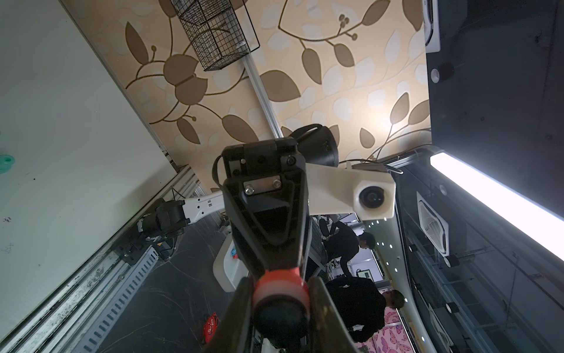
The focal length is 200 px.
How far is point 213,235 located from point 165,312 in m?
0.310

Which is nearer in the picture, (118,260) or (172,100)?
(118,260)

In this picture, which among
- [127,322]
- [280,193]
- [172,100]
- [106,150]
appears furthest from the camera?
[172,100]

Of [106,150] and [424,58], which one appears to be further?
[424,58]

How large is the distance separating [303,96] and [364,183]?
57.0 centimetres

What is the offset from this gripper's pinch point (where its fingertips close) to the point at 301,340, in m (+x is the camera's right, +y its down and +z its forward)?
(0.006, -0.003, -0.035)

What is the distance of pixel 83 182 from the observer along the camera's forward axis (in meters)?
0.453

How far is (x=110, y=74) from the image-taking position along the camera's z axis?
61.4 centimetres

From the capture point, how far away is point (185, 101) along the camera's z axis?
71.4cm

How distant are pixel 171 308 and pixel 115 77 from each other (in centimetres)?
70.1

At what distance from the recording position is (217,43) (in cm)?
60.8

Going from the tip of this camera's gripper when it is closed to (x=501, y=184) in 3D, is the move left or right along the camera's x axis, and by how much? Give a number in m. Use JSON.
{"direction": "right", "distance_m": 0.533}

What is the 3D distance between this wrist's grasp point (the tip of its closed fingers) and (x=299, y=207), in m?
0.049

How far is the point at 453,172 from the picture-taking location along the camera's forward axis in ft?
1.879

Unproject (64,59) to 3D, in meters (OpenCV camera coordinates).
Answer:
(-0.546, -0.275, 0.494)

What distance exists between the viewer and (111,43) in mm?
641

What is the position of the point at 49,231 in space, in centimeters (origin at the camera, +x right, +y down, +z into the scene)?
(-44.5, 9.9, 37.7)

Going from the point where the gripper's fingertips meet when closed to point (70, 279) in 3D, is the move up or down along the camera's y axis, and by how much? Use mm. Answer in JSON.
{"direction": "down", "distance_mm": 138}

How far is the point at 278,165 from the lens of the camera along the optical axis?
0.171 m

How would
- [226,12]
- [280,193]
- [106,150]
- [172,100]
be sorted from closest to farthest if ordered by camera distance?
[280,193], [106,150], [226,12], [172,100]

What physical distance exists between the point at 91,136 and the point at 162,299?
0.440 metres

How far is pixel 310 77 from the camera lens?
649mm

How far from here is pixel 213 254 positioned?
0.792m

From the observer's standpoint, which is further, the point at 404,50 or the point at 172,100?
the point at 172,100

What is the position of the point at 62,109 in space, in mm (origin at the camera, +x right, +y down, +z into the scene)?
(-510, -146, 458)

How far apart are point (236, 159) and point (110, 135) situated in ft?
1.907

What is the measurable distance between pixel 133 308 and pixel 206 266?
0.274m
